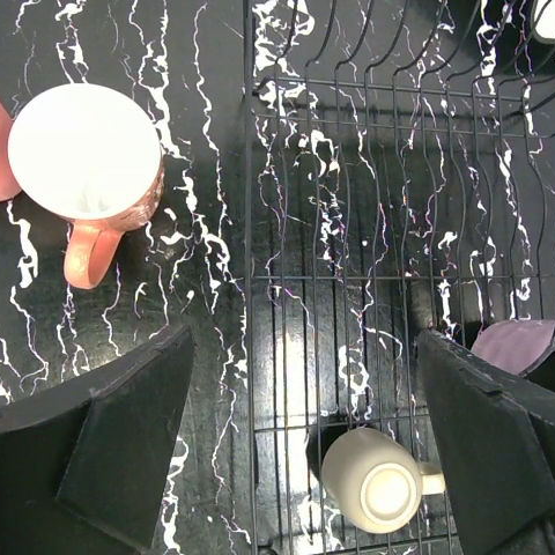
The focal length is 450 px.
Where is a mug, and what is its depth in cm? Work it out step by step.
Pixel: (83, 143)
Opposite edges: (39, 204), (160, 143)
Size in pixels = √((160 - 39)² + (204 - 143)²) = 136 px
Real size ≈ 7.6 cm
Depth = focal length × real size / size in pixels = 450 × 7.6 / 136 = 25.1 cm
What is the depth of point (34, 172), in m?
0.254
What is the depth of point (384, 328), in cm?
39.4
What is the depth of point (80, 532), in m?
0.078
